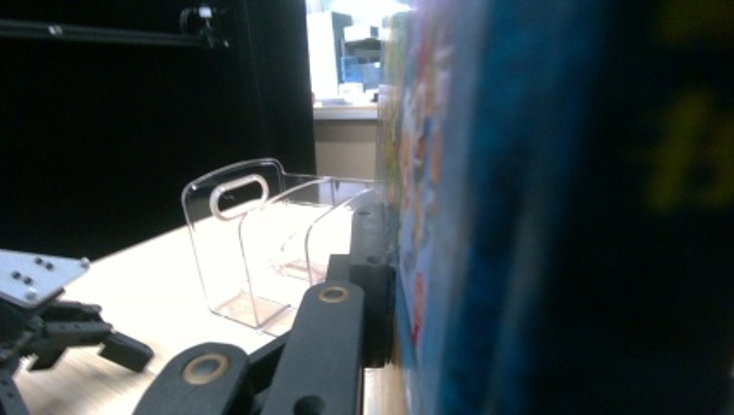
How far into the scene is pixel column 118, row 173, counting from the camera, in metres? 1.30 metres or so.
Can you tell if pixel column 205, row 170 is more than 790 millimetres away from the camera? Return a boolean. true
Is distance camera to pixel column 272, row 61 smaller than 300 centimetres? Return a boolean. true
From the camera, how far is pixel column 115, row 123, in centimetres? Maybe 126 centimetres.
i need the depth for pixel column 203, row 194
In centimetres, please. The camera is 38 centimetres from pixel column 203, row 194.
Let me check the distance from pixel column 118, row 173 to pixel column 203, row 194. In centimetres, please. About 116 centimetres.
